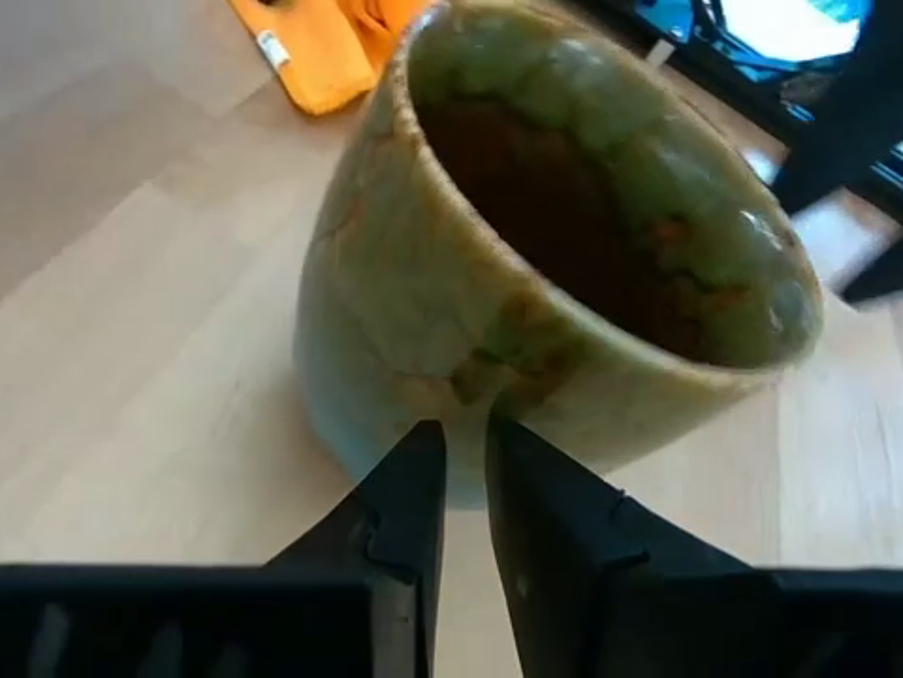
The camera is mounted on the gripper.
Give the horizontal offset in the image from the fingertips to the brown mug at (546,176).
A) right by 29 mm B) left by 29 mm
=> A) right by 29 mm
Would the hand remain short of the brown mug following a 200 mm forward move along its axis?
A) No B) Yes
=> A) No
